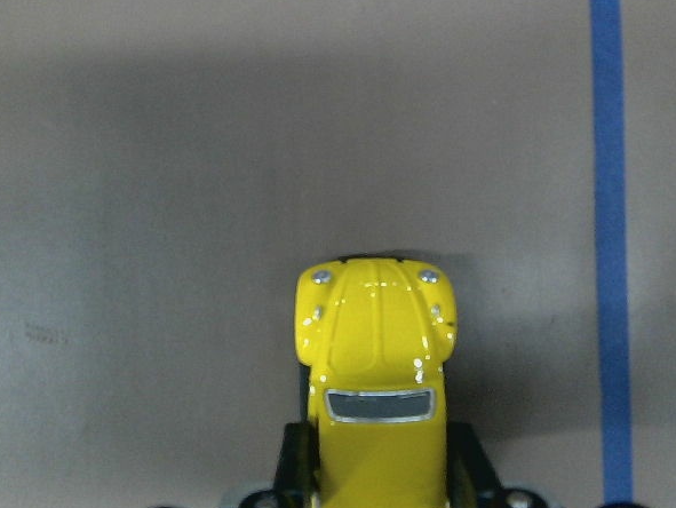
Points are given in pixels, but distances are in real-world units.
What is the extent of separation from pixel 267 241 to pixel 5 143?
0.296 ft

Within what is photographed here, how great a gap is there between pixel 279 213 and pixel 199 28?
6.4 centimetres

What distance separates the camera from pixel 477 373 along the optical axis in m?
0.176

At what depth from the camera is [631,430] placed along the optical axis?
17.7cm

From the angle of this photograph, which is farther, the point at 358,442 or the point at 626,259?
the point at 626,259

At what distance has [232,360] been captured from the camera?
0.175m

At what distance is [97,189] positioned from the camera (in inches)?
6.80

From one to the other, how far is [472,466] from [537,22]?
0.137 meters

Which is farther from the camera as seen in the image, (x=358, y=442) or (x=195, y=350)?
(x=195, y=350)

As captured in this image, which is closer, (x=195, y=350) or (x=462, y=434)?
(x=462, y=434)

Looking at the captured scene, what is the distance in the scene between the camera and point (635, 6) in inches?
6.71

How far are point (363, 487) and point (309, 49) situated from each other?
0.132 meters

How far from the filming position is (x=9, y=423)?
17.6 centimetres

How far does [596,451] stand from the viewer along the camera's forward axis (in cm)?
17.7

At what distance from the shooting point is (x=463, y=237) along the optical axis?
0.570 ft

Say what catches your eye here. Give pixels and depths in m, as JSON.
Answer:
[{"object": "yellow beetle car", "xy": [374, 373], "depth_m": 0.140}]

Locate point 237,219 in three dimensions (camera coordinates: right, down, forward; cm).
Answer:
(-3.3, -1.1, 17.3)

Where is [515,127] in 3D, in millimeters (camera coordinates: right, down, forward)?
(58, -41, 172)
